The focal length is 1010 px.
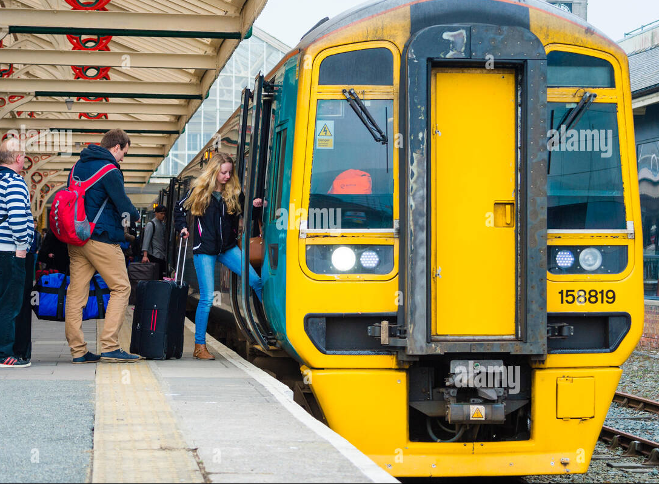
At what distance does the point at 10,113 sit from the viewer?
20030 mm

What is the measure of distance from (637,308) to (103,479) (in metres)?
3.68

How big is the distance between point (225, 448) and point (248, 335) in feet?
10.7

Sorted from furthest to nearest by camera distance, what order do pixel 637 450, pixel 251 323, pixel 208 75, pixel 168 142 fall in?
1. pixel 168 142
2. pixel 208 75
3. pixel 637 450
4. pixel 251 323

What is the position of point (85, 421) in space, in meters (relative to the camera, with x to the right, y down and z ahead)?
(-1.26, 0.93, 5.16)

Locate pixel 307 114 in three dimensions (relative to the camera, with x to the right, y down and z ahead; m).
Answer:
(-0.13, -0.77, 6.06)

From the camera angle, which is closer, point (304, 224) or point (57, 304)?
point (304, 224)

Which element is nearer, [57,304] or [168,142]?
[57,304]

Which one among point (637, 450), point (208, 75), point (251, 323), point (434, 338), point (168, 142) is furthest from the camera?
point (168, 142)

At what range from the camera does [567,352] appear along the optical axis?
607 centimetres

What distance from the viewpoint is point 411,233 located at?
19.2 feet

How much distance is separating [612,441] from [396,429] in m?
4.05

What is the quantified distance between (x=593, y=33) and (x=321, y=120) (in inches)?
71.2

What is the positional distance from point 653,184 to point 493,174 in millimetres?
14027

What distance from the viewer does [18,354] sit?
25.6 feet

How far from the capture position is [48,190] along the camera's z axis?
30994 millimetres

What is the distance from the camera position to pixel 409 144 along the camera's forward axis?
589 centimetres

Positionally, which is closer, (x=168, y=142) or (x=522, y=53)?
(x=522, y=53)

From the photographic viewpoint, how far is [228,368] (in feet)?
25.2

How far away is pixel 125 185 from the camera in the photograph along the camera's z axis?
117 feet

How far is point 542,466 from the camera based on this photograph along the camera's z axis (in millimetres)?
5995

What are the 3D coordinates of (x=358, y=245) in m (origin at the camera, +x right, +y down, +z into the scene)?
(0.17, 0.02, 6.00)

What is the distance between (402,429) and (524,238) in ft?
4.37
